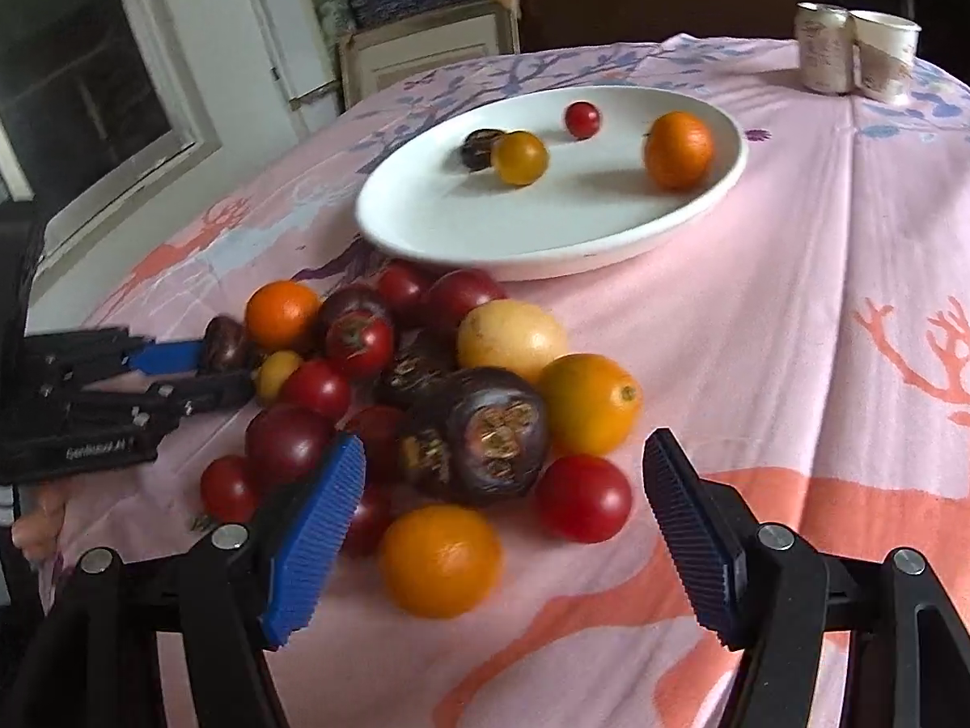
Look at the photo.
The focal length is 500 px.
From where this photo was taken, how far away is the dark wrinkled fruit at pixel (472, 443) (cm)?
13.7 cm
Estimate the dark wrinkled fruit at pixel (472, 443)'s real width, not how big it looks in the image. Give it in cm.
4.4 cm
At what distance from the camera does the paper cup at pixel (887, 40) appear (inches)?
12.2 in
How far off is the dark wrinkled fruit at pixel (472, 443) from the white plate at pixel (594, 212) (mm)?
192 mm
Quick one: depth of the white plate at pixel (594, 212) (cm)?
29.2 cm
